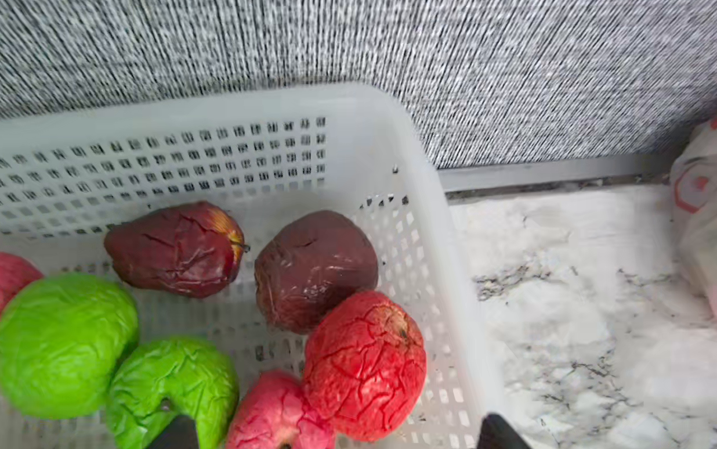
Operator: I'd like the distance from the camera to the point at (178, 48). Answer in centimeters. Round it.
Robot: 22 cm
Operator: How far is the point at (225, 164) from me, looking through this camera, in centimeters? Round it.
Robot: 25 cm
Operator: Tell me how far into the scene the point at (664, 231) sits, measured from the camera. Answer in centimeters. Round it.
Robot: 37 cm
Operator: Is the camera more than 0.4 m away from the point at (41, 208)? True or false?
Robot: False
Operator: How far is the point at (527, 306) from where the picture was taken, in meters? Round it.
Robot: 0.33 m
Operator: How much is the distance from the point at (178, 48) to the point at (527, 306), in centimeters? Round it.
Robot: 31 cm
